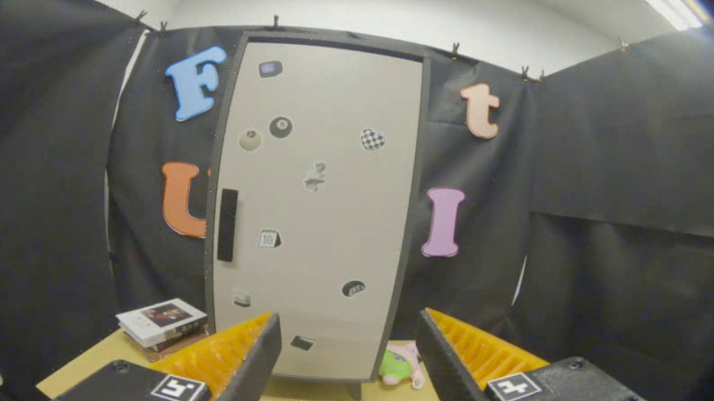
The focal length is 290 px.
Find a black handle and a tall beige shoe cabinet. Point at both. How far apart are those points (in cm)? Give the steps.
Black handle: at (226, 225), depth ≈ 53.5 cm
Tall beige shoe cabinet: at (318, 209), depth ≈ 54.8 cm
Difference in the image plane ≈ 18.6 cm
Depth difference = 54.8 - 53.5 = 1.3 cm
Straight-line distance = sqrt(difference in the image plane^2 + depth difference^2) = sqrt(18.6^2 + 1.3^2) = 18.6 cm
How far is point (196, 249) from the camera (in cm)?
100.7
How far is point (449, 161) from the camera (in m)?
1.078
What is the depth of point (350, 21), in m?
1.076
